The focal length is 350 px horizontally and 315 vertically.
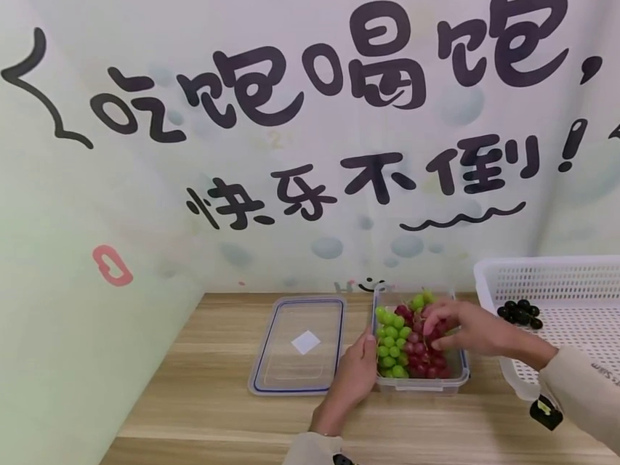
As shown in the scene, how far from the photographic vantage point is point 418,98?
42.4 centimetres

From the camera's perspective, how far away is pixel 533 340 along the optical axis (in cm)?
36.6

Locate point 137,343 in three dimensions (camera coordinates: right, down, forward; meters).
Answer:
(-0.310, 0.224, 0.702)

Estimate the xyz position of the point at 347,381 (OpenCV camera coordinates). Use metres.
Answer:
(0.051, 0.218, 0.466)

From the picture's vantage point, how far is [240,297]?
799 mm

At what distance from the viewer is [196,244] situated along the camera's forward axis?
27.10 inches

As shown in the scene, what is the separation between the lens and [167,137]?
524 mm

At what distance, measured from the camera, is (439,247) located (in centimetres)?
59.6

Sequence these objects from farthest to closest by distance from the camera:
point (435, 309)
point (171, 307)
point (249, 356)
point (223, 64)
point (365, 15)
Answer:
1. point (171, 307)
2. point (249, 356)
3. point (435, 309)
4. point (223, 64)
5. point (365, 15)

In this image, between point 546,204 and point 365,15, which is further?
point 546,204

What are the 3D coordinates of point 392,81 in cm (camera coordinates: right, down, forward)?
(10.3, -20.9, 41.9)

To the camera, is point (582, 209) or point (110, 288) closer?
point (582, 209)

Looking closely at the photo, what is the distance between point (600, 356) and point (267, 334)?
1.867 feet

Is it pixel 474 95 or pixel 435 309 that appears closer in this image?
pixel 474 95

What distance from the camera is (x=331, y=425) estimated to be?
0.432 meters

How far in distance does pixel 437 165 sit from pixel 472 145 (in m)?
0.057

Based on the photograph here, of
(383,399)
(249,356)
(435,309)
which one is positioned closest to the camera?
(435,309)

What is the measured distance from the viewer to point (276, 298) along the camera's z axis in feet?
2.495

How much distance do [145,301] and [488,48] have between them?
70.7 cm

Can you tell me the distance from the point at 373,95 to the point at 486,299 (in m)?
0.386

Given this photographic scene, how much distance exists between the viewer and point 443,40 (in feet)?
1.219

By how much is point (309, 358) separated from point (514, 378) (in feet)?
1.083

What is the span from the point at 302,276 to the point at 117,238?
0.321 m
